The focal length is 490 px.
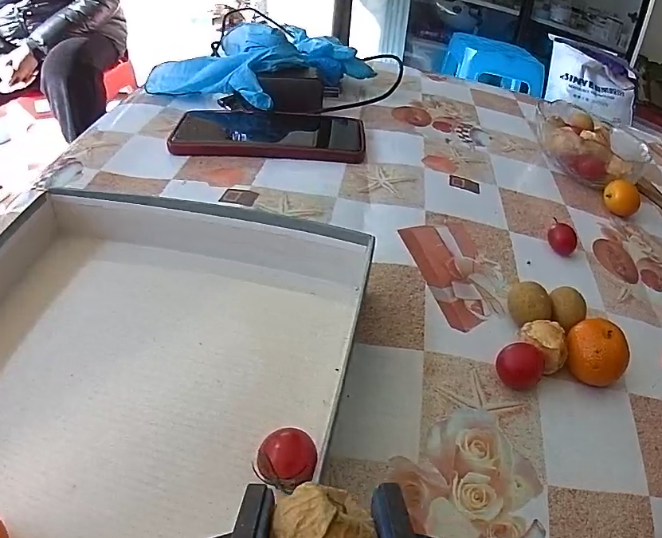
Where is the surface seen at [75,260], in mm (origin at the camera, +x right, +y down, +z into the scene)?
(-155, -12, 272)

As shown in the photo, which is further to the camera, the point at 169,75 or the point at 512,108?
the point at 512,108

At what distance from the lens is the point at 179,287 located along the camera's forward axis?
0.855 feet

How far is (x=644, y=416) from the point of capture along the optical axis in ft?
0.744

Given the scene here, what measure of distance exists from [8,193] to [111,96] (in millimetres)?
446

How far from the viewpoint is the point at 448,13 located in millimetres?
1693

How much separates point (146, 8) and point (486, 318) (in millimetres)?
1336

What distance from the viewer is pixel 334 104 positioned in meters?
0.486

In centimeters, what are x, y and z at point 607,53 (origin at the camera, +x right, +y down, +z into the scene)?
(103.8, -89.2, 154.6)

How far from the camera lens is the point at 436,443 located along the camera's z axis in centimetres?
20.5

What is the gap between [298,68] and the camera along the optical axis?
1.486 ft

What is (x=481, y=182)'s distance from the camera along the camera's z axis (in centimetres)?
39.2

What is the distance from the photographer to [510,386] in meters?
0.233

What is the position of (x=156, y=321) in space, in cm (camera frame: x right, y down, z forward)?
(-9.0, 2.5, 24.0)

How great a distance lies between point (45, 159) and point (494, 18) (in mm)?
1702

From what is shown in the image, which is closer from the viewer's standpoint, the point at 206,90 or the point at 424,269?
the point at 424,269

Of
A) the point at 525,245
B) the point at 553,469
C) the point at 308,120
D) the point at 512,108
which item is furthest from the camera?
the point at 512,108

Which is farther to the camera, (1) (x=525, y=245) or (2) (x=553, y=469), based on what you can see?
(1) (x=525, y=245)

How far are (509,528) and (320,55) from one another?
0.477 metres

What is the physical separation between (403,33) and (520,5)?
49.4 centimetres

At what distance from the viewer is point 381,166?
0.392m

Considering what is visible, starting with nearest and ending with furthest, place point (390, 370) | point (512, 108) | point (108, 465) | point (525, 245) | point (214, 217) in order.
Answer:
point (108, 465) → point (390, 370) → point (214, 217) → point (525, 245) → point (512, 108)

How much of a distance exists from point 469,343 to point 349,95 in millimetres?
348
